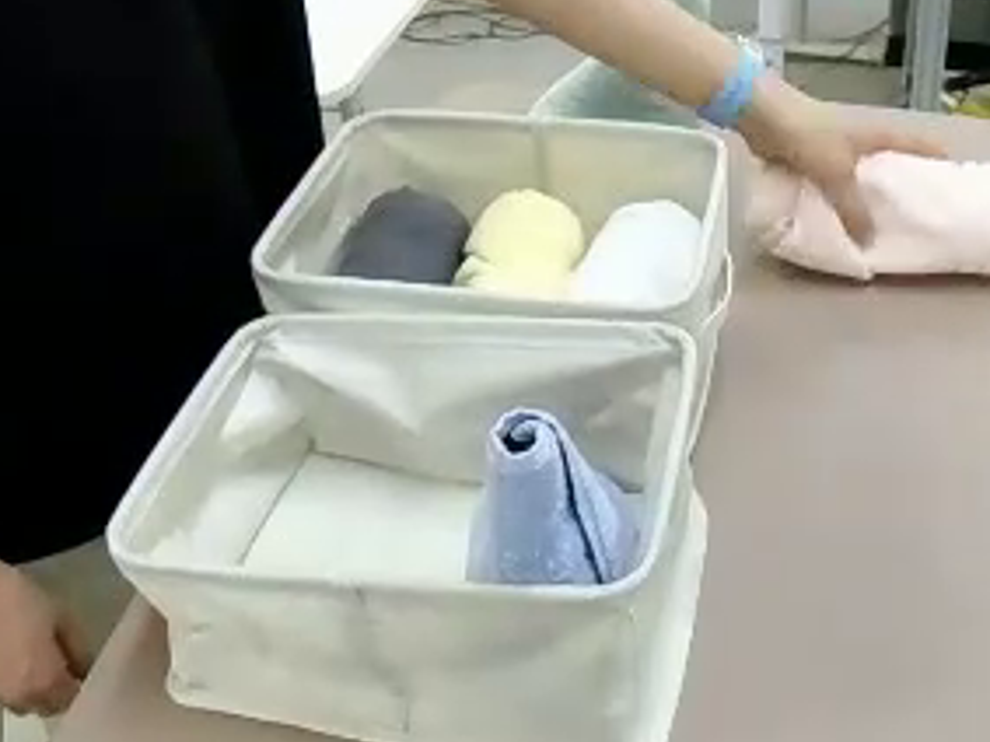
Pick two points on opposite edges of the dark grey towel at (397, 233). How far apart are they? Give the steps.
True span ~ 8.7 cm
Endpoints: (350, 229), (465, 240)
Apparent span = sqrt((465 - 350)**2 + (240 - 229)**2) = 116 px
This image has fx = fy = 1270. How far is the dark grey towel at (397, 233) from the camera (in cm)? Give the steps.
Distance from the camera = focal length * true span / apparent span = 1270 * 8.7 / 116 = 95.2 cm
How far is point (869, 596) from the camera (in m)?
0.714
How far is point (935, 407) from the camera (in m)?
0.832
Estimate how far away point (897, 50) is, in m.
3.050
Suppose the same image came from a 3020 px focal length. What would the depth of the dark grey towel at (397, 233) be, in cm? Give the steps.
Distance from the camera = focal length * true span / apparent span = 3020 * 8.7 / 116 = 226.5 cm
